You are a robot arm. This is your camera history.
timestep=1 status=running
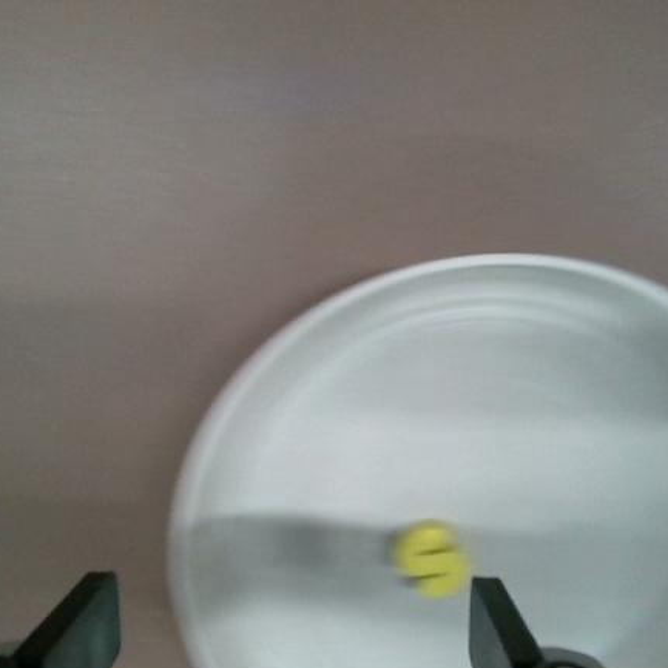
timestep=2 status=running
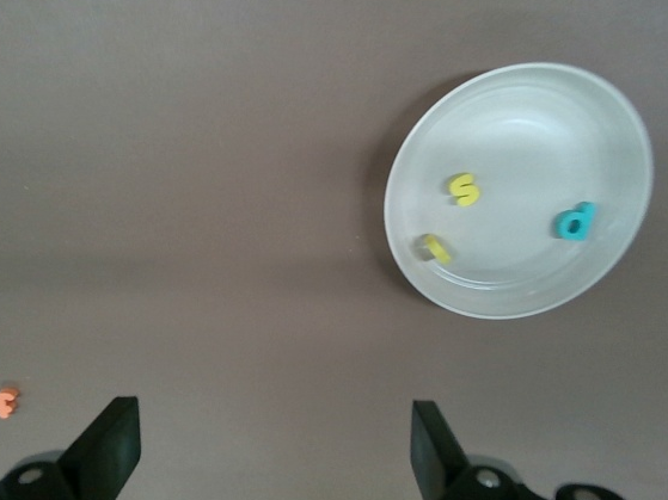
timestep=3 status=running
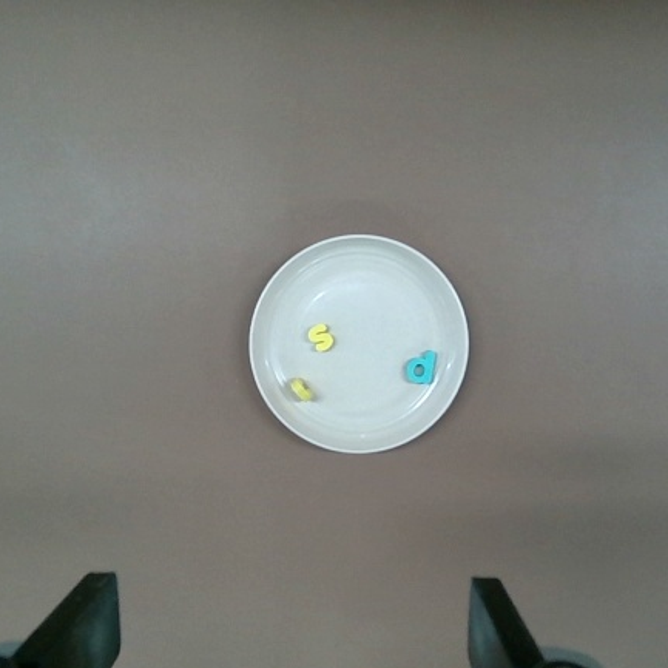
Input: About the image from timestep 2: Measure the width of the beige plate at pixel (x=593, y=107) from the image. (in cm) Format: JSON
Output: {"result_cm": 20.0}
